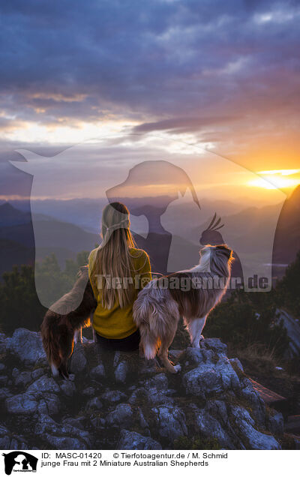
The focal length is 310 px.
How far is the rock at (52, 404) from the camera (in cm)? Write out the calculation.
Opposite edges: (50, 393), (55, 415)
Physical size ~ 27.8 cm
Size in pixels = sqrt((55 - 50)**2 + (415 - 393)**2) = 23 px
Distance from the camera = focal length * physical size / size in pixels = 310 * 27.8 / 23 = 374.7 cm
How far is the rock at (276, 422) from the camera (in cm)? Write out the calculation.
Opposite edges: (274, 410), (274, 435)
Physical size ~ 32.2 cm
Size in pixels = 435 - 410 = 25 px
Distance from the camera = focal length * physical size / size in pixels = 310 * 32.2 / 25 = 399.3 cm
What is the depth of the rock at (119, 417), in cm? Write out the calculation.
Opposite edges: (106, 418), (132, 417)
Physical size ~ 30.9 cm
Size in pixels = sqrt((132 - 106)**2 + (418 - 417)**2) = 26 px
Distance from the camera = focal length * physical size / size in pixels = 310 * 30.9 / 26 = 368.4 cm
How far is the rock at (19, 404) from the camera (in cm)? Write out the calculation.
Opposite edges: (5, 404), (37, 404)
Physical size ~ 38.1 cm
Size in pixels = 37 - 5 = 32 px
Distance from the camera = focal length * physical size / size in pixels = 310 * 38.1 / 32 = 369.1 cm
